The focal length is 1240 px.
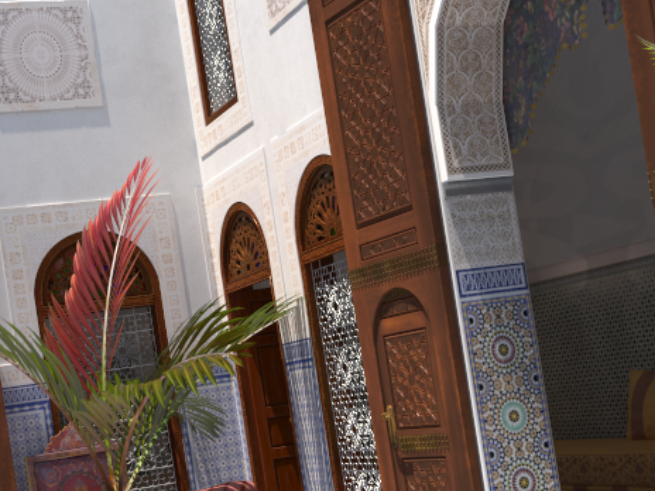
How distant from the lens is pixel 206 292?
6313 mm

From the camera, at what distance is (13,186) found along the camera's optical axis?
5984 millimetres

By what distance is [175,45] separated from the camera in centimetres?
647

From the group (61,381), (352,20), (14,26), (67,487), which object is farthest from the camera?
(14,26)

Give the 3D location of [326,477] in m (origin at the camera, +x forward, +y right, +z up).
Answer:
(5.35, 0.00, -1.01)

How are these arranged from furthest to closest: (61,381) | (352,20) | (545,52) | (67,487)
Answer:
(67,487) → (61,381) → (352,20) → (545,52)

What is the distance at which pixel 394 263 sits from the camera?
447 cm

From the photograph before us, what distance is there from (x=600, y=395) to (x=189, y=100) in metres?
2.96

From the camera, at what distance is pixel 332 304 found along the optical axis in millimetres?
5205

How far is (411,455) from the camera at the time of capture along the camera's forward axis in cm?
448

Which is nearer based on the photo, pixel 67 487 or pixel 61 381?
pixel 61 381

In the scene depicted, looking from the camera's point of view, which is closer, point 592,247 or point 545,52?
point 545,52

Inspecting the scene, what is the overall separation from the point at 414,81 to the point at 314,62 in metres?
0.89

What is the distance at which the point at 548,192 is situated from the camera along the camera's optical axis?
25.2 feet

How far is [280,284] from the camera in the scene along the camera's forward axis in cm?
561

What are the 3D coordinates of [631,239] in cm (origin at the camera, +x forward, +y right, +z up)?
(703, 166, 2)

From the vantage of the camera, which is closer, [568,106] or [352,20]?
[352,20]

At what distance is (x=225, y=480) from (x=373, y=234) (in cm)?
213

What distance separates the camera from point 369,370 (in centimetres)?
466

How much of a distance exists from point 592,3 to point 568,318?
181cm

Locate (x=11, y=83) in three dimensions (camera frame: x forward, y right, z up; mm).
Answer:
(6064, -1550, 793)

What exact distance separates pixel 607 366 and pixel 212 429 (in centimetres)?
249

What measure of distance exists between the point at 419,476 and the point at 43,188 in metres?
2.61
